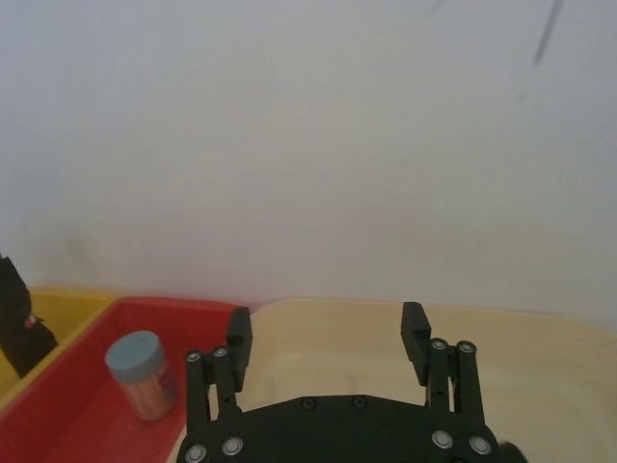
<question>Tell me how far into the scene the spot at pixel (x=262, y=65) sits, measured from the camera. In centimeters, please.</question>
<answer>32.6 centimeters</answer>
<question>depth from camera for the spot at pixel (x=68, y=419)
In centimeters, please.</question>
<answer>39.0 centimeters</answer>
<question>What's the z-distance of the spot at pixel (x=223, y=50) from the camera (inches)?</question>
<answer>12.9 inches</answer>
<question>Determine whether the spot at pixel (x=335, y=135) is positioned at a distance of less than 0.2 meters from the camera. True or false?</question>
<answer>False</answer>
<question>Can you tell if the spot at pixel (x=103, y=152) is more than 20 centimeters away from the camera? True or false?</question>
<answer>True</answer>
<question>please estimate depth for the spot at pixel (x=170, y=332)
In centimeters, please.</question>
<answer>46.2 centimeters</answer>
